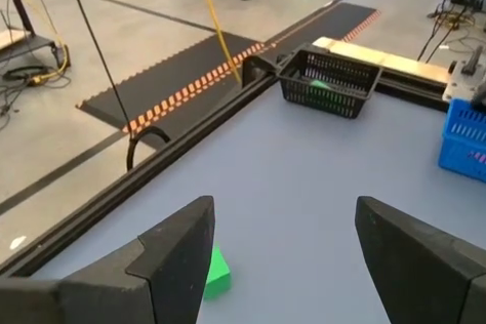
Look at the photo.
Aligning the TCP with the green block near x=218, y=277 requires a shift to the left.
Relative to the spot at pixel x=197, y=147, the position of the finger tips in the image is lower.
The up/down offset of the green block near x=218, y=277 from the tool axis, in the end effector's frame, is 15.4 cm down.
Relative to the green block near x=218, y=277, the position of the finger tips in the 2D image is higher.
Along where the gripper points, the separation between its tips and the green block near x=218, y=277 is 15.2 cm.
